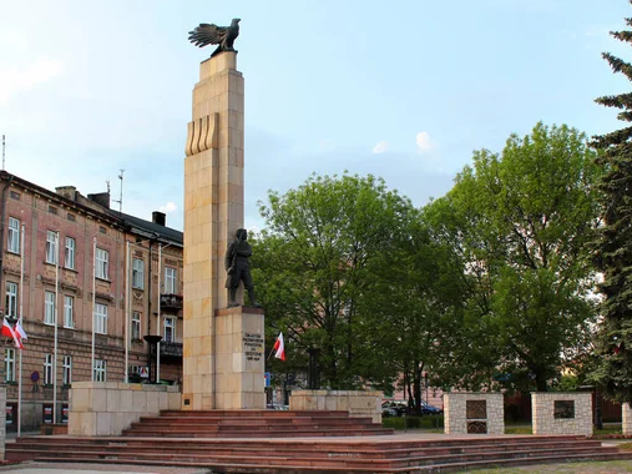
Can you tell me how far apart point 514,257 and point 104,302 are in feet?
77.7

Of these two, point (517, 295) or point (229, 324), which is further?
point (517, 295)

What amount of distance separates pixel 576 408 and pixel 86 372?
2762 cm

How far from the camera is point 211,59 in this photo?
29.4m

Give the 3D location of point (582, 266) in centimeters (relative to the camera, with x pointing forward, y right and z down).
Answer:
(3898, 1193, 131)

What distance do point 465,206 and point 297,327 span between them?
435 inches

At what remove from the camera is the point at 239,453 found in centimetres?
1919

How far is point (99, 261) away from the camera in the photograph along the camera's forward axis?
51.0 metres

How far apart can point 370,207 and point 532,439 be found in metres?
24.6

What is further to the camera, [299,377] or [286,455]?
[299,377]

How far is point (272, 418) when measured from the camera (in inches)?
939

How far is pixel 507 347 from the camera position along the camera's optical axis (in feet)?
137

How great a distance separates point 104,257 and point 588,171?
27669 millimetres

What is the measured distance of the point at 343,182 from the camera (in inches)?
1874

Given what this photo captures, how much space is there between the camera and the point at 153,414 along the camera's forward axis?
26197 mm

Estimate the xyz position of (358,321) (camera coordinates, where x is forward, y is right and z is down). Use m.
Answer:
(45.69, 2.22, 4.40)

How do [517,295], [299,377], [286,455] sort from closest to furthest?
[286,455] → [517,295] → [299,377]

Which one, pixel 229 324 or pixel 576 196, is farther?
pixel 576 196

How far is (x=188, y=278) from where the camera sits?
28.2 m

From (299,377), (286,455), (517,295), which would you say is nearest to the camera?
(286,455)

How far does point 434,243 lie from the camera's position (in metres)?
47.2

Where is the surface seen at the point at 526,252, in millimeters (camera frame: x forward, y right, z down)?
(43025, 10394, 769)

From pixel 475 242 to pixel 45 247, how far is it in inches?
885
